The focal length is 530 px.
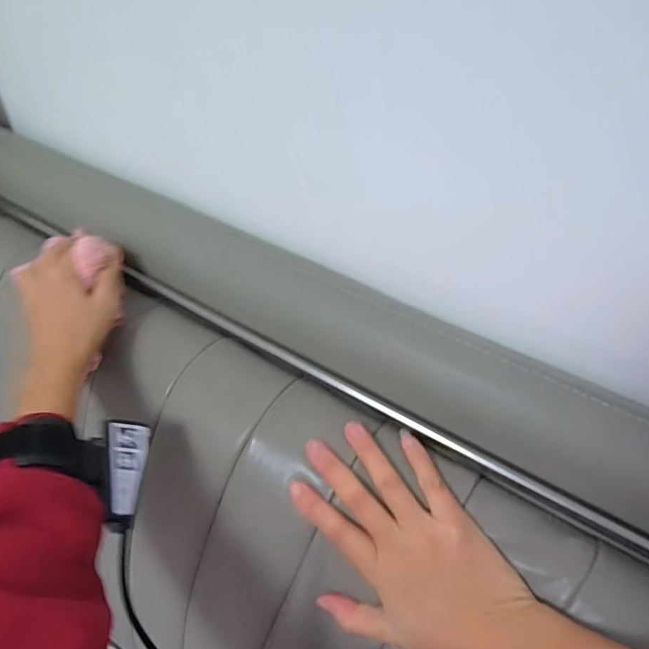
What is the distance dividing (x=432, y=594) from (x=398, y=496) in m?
0.059

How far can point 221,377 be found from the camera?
15.22 inches

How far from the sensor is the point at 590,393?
1.049 ft

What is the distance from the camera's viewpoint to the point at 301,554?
1.158 ft

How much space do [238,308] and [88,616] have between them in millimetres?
246

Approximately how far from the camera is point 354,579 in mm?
338

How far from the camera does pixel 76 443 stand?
0.306 m

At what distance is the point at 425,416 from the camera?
0.362 metres

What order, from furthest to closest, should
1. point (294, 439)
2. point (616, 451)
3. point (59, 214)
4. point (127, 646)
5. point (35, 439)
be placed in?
point (127, 646)
point (59, 214)
point (294, 439)
point (616, 451)
point (35, 439)

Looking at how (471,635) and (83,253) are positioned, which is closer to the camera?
(471,635)

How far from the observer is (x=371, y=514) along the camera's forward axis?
33.0 cm

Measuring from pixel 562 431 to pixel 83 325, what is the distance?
326 mm

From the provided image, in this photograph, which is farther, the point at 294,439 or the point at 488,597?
the point at 294,439

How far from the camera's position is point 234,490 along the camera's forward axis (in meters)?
0.373

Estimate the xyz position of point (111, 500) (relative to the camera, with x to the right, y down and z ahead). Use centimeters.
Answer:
(-13.3, 11.0, 30.2)

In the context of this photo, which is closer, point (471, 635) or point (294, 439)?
point (471, 635)

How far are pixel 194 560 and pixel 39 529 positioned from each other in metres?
0.193

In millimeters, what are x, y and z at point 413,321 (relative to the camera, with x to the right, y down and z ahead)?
(55, 1, 355)

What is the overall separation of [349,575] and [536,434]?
147 mm

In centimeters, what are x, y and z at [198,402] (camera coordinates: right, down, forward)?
(-9.5, 5.9, 38.1)

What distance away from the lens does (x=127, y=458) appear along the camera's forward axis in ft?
1.053

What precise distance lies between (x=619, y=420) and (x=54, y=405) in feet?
1.112

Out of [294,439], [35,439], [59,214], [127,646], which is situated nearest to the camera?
[35,439]
